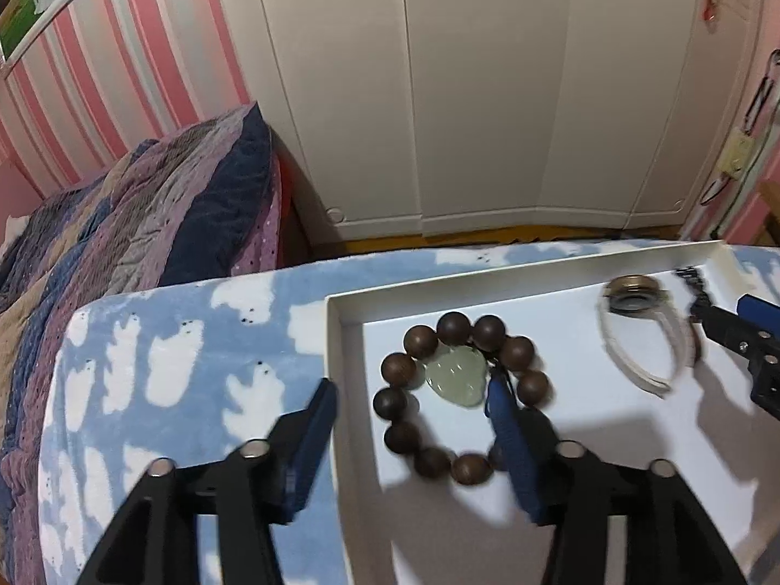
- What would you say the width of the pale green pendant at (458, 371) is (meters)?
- 0.033m
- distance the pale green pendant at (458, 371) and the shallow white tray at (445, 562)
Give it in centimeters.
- 10.7cm
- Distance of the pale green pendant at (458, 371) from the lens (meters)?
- 0.180m
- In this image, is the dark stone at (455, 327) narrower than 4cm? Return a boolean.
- True
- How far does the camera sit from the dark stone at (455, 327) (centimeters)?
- 17.5cm
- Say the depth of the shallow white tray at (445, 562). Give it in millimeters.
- 133mm
